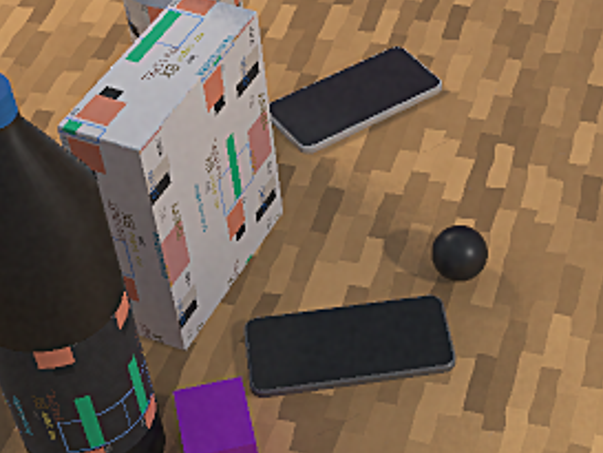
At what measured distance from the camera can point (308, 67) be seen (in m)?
1.205

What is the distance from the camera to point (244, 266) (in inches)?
40.92

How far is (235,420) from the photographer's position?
0.891 m

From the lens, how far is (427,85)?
1.165 meters

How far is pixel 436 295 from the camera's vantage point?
1.006 meters

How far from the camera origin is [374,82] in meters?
1.172

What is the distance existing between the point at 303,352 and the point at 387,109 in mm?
270

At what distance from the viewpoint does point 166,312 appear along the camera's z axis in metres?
0.962

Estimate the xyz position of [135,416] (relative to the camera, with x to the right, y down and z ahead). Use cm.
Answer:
(-10.4, 12.1, 87.0)

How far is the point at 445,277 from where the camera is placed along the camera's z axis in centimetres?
100.2

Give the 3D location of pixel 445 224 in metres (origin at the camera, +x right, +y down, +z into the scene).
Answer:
(0.113, -0.002, 1.057)
